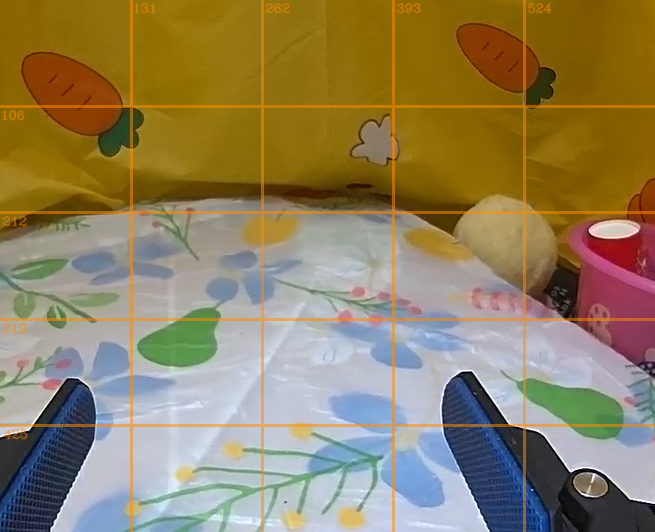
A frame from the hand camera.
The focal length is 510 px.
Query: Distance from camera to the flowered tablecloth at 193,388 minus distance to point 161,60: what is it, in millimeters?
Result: -191 mm.
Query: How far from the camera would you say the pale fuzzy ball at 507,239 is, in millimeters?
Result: 578 mm.
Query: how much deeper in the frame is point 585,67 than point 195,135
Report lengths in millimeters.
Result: 102 mm.
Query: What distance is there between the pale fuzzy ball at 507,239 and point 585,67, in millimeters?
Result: 323 mm.
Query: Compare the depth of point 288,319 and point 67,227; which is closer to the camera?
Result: Point 288,319.
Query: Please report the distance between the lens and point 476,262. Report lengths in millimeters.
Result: 524 mm.
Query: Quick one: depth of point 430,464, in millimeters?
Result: 267 mm.
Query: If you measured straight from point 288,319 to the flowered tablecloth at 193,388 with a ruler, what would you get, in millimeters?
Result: 111 mm.
